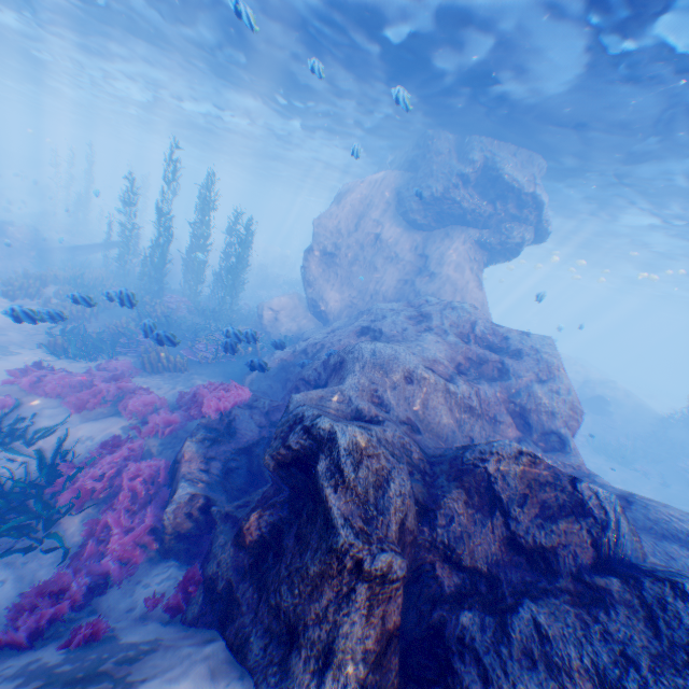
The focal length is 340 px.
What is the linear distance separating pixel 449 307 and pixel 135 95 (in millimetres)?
29548

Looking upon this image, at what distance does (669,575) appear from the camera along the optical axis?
141 inches

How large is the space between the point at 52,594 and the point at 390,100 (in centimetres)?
1824

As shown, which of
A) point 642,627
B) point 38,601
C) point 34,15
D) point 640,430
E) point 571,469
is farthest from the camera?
point 640,430

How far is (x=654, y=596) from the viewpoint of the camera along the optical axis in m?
3.45

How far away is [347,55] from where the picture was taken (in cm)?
1246

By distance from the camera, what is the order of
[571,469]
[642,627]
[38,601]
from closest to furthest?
[642,627] < [38,601] < [571,469]

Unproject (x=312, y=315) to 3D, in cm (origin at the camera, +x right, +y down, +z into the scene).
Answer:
(-161, -145, 1750)

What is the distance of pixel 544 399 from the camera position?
349 inches

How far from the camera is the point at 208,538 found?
607cm

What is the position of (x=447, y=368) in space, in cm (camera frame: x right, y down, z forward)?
(257, 61, 862)

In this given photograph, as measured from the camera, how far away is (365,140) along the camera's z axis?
20.7m

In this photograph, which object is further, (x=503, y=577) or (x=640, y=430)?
(x=640, y=430)

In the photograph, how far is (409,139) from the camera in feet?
60.6

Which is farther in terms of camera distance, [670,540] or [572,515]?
[670,540]

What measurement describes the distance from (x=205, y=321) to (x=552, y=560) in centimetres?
1657

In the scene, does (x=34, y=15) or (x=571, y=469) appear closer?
(x=571, y=469)

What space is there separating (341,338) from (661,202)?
1786cm

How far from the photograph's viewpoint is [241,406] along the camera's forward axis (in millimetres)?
8234

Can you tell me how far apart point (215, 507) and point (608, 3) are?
13024mm

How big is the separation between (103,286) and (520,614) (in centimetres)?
2126

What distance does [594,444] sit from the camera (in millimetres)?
21688

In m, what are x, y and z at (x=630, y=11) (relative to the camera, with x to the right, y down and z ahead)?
(6.29, -7.33, 7.58)
